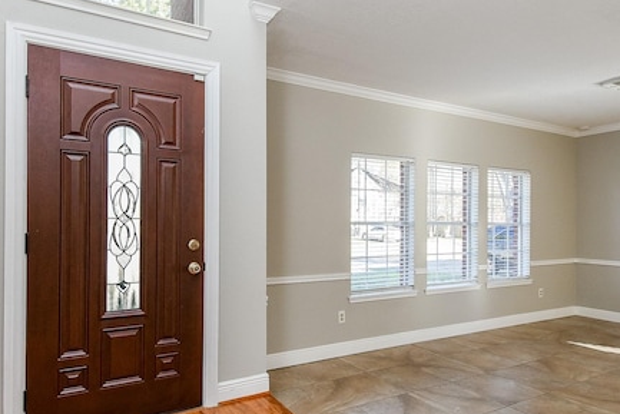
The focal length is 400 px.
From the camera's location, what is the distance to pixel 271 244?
12.0 ft

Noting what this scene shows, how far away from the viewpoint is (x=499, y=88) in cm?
437

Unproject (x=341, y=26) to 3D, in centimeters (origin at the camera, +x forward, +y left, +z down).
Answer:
(305, -22, -133)

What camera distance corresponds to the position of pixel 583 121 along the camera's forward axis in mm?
5719

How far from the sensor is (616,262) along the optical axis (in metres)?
5.79

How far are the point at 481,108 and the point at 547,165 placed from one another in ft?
5.37

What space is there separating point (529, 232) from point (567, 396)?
2.97 meters

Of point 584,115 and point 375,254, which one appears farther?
point 584,115

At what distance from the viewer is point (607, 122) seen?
5803 millimetres

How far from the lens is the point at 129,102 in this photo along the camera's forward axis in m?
2.42

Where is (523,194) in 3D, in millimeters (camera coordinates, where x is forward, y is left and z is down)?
(5747, -2945, -163)

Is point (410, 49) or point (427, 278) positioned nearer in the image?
point (410, 49)

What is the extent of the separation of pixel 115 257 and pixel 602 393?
3.78 metres

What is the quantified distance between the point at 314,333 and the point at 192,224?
1.86 m

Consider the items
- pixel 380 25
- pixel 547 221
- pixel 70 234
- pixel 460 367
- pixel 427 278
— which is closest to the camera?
pixel 70 234

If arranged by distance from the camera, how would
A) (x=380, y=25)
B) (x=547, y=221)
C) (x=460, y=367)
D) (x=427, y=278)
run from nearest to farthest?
(x=380, y=25), (x=460, y=367), (x=427, y=278), (x=547, y=221)

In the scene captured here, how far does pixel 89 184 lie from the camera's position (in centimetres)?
228

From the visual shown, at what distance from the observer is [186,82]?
2.62 metres

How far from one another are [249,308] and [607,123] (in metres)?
5.81

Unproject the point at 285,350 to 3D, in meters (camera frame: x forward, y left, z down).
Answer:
(3.66, 0.23, 1.34)

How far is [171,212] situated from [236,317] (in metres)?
0.86

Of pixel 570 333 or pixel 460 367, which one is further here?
pixel 570 333

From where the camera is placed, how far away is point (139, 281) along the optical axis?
2416 mm
